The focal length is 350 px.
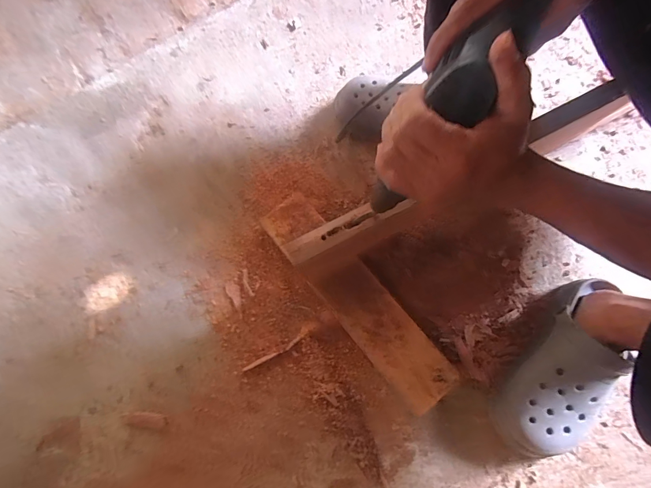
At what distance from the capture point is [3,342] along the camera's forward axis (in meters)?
0.521

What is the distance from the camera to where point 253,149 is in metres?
0.626

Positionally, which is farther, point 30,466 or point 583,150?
point 583,150

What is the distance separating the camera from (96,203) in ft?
1.969

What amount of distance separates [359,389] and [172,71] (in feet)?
2.228

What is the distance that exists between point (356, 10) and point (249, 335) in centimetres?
68.4

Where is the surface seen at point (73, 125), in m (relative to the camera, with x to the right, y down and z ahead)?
(-0.469, -0.220, 0.647)

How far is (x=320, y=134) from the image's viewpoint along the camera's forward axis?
630 mm

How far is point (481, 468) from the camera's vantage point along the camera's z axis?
46.6 cm

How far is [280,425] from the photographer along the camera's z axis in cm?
48.8

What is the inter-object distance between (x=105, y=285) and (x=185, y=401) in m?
0.225

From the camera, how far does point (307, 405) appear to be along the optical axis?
0.492 metres

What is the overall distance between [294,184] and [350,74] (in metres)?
0.260

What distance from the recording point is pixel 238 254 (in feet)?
1.851

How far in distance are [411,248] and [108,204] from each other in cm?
51.8

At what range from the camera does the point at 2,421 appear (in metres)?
0.486

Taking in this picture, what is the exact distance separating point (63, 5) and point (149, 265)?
72.3 cm

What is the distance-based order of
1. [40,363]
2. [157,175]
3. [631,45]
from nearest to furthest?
[631,45], [40,363], [157,175]

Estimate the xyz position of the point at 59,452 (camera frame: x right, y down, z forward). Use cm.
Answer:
(-36.6, 28.7, 47.9)

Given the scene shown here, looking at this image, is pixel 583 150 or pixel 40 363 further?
pixel 583 150

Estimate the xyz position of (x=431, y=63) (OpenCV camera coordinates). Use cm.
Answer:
(8.2, -14.0, 26.9)

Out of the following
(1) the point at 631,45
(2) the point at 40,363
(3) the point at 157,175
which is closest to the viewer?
(1) the point at 631,45

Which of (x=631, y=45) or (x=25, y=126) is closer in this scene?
(x=631, y=45)
